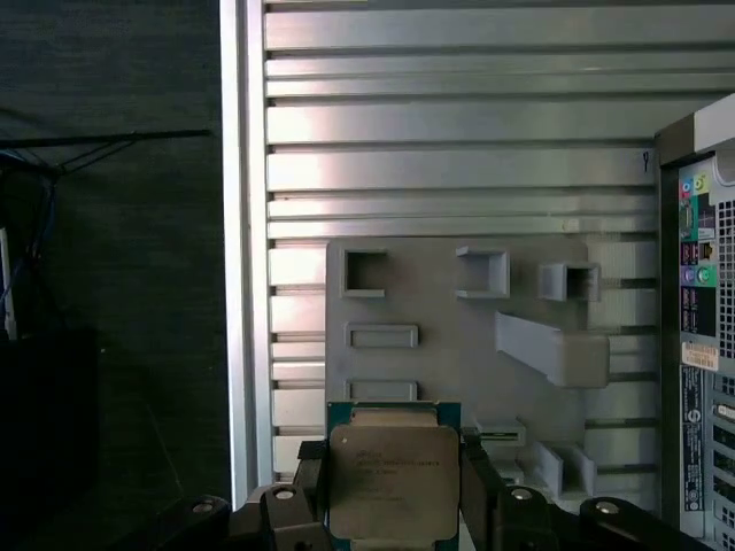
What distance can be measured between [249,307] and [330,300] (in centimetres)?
7.1

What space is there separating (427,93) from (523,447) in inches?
12.11

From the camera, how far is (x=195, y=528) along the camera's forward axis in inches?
3.77

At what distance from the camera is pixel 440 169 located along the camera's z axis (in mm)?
384

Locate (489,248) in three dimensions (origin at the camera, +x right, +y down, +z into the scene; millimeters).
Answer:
(93, -24, 339)

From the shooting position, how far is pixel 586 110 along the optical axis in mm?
383

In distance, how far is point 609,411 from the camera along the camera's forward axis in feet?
1.267

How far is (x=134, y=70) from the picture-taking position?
4.158ft

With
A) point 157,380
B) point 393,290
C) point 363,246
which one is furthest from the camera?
point 157,380

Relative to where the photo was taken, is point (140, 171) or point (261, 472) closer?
point (261, 472)

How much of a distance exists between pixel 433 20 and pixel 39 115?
1.340 meters

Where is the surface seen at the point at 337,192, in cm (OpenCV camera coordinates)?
(-2.4, -7.5, 38.6)

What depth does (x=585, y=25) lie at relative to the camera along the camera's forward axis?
38.2 centimetres

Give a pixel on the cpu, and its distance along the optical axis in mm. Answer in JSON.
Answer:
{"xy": [394, 483], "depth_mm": 149}

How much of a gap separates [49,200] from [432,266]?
1.188 metres

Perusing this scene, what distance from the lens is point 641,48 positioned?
0.382m

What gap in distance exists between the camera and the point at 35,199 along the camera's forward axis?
1.195 m

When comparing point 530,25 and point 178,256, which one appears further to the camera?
point 178,256
